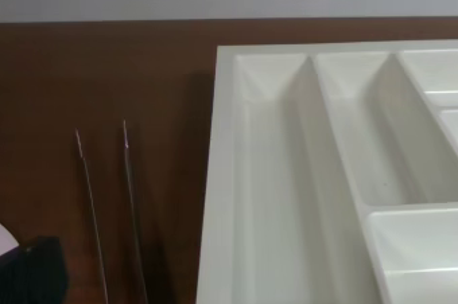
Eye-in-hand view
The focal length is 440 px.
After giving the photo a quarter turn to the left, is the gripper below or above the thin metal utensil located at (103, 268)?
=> above
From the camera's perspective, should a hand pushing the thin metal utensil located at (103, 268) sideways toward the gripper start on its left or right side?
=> left
